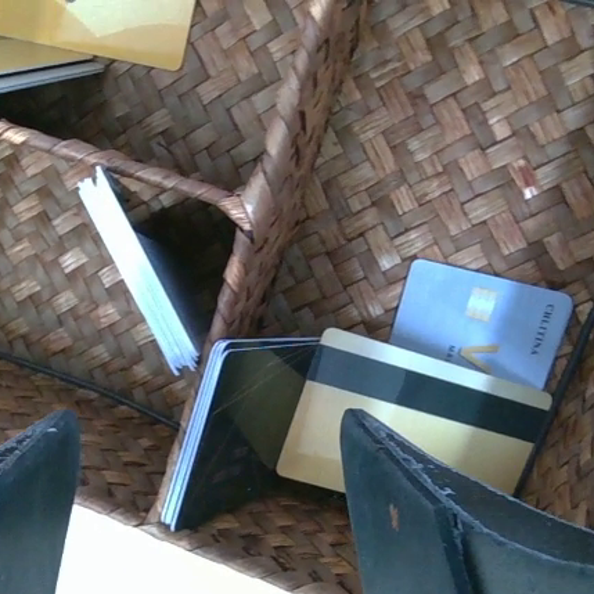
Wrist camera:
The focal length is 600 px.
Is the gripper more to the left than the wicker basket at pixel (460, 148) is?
yes
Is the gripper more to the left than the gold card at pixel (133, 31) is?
no
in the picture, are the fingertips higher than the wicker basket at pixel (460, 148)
No.
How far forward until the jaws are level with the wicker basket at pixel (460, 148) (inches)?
The wicker basket at pixel (460, 148): 4.0 inches.
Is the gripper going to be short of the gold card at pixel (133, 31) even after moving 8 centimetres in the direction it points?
yes
